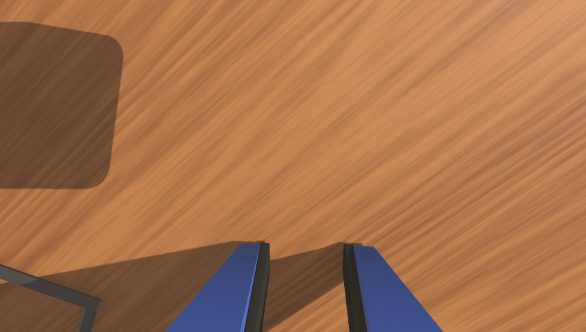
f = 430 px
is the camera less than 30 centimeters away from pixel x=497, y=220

Yes.

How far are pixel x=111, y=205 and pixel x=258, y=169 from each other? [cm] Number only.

3.8

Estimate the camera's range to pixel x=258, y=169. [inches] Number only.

4.0

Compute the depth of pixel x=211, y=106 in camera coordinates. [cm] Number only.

9.6

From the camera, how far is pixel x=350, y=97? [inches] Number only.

3.7

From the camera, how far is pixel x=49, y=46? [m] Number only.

0.092

